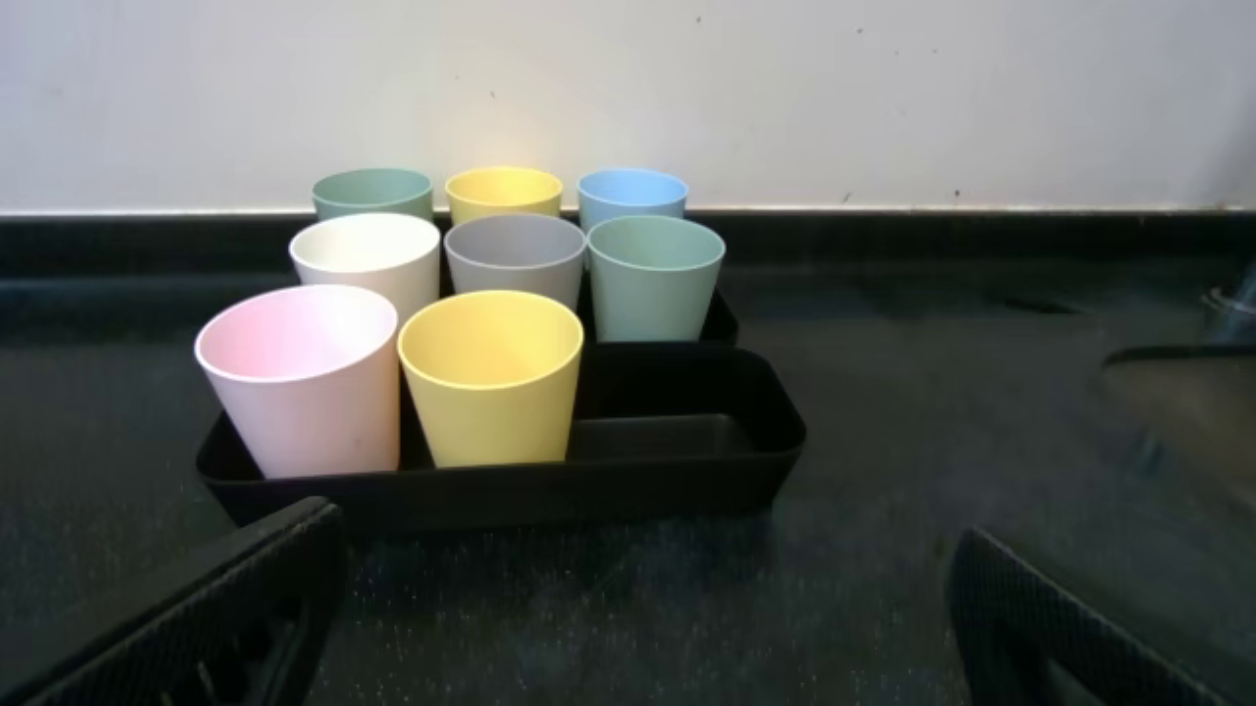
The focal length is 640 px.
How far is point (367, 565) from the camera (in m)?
0.266
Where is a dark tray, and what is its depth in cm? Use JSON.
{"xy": [687, 428], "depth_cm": 34.6}
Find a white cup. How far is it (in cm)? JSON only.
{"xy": [389, 236], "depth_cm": 35.5}
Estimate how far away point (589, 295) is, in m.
0.365
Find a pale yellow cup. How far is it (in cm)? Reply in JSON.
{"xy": [491, 344], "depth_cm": 29.5}
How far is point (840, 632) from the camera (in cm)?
24.8
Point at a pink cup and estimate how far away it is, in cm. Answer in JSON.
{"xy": [299, 350], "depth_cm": 28.0}
